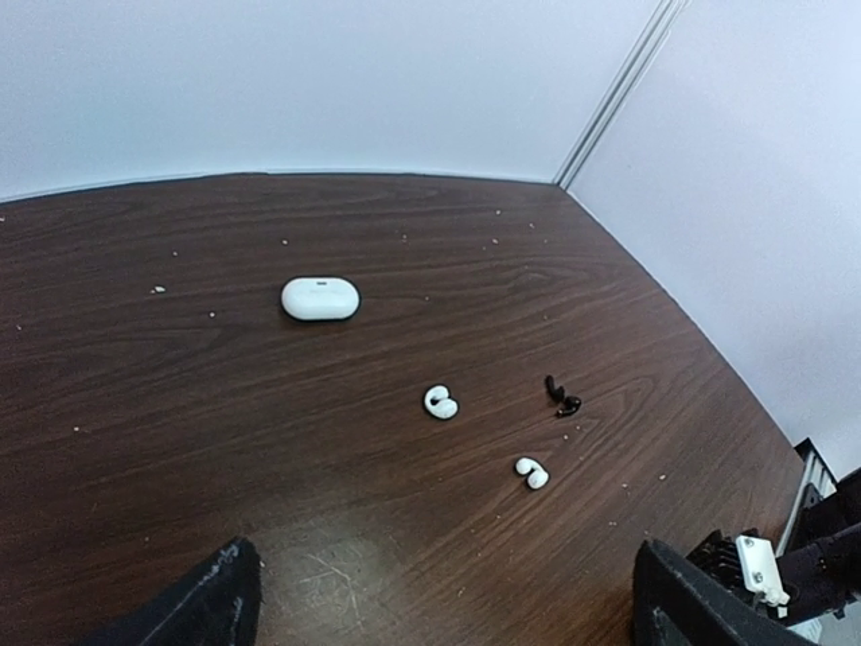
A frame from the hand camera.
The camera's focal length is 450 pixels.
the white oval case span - 6.8 centimetres
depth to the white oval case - 36.5 centimetres
